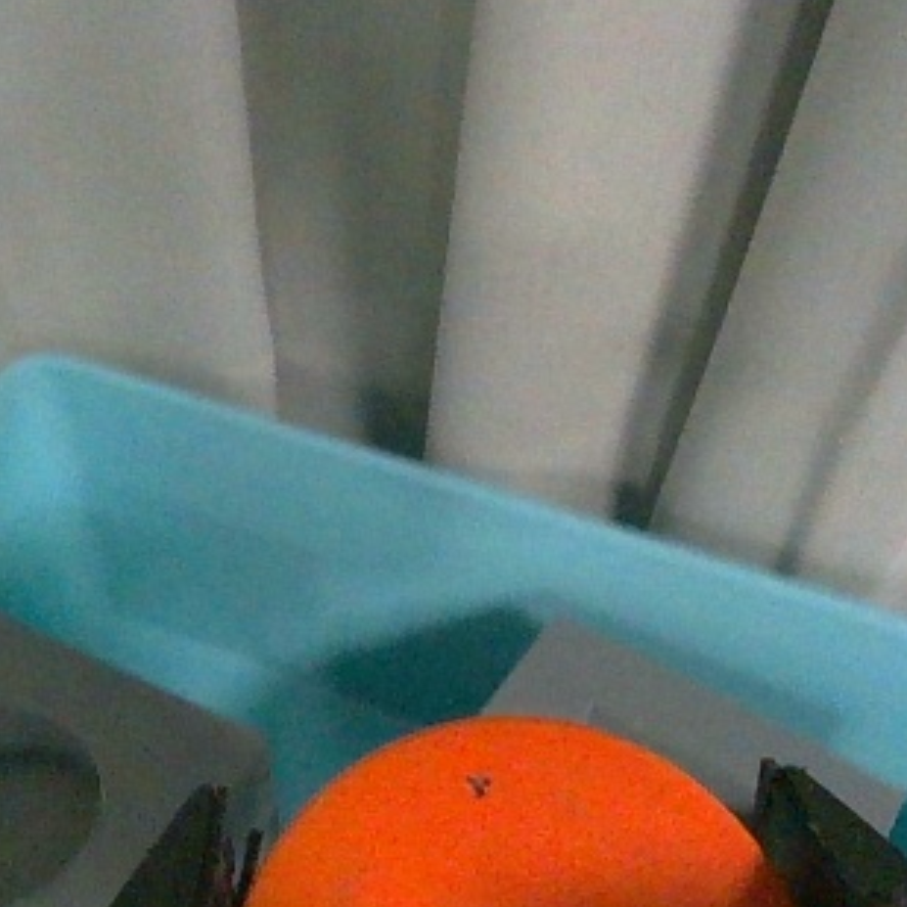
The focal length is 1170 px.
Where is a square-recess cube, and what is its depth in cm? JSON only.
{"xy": [647, 694], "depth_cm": 27.6}
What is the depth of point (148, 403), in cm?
33.0
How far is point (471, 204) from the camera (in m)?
0.251
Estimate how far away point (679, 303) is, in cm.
27.0
